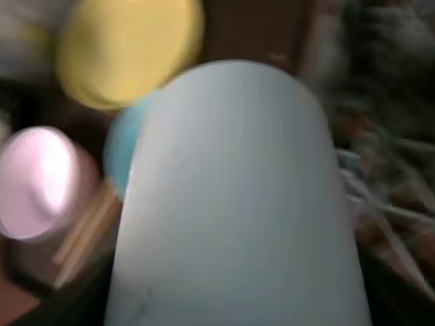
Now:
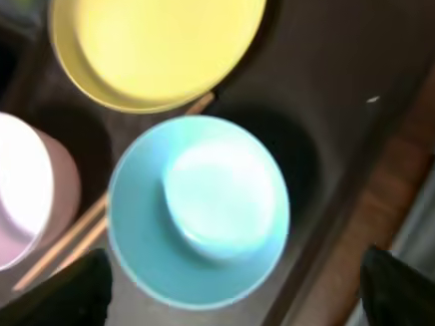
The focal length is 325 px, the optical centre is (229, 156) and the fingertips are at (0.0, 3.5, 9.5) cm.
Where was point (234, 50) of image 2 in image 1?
[181, 43]
